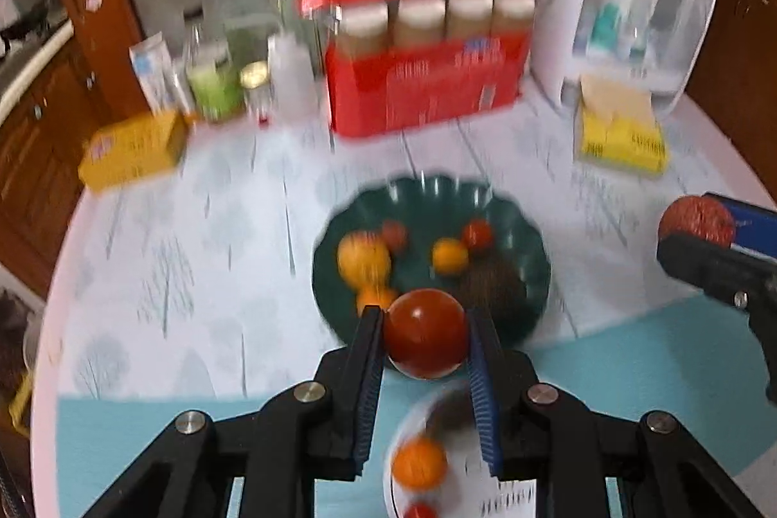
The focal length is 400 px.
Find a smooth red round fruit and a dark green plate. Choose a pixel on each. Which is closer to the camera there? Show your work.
Smooth red round fruit: at (425, 331), depth ~ 10.8 cm
Dark green plate: at (524, 234), depth ~ 42.1 cm
Depths: 10.8 < 42.1
Closer to the camera: smooth red round fruit
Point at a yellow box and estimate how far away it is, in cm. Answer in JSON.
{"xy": [132, 153], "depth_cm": 47.0}
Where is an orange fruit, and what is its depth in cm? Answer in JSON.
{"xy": [418, 463], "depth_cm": 26.8}
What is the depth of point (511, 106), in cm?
59.2
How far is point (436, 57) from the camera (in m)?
0.450
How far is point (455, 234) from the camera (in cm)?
43.8
